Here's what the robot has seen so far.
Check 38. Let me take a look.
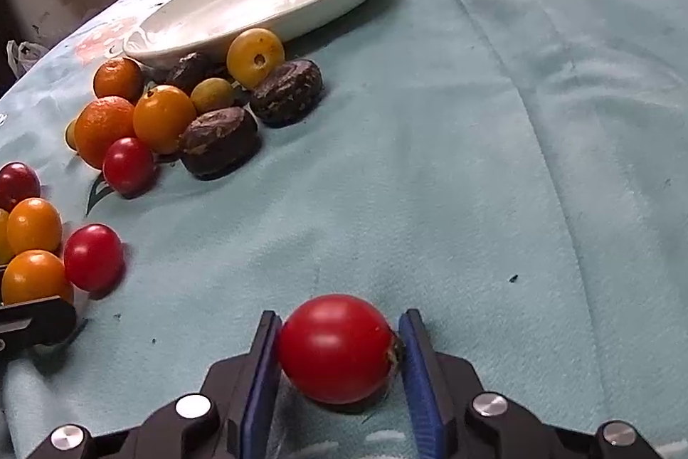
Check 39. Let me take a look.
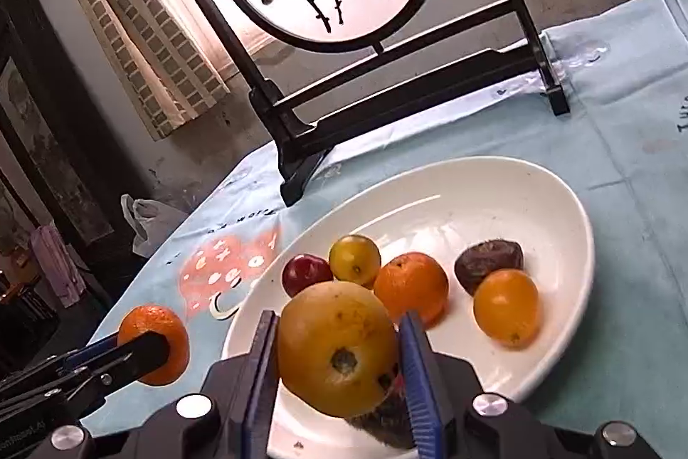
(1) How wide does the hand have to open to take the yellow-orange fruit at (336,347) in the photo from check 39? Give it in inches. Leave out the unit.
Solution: 1.3
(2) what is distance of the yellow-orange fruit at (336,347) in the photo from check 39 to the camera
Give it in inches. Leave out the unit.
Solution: 4.2
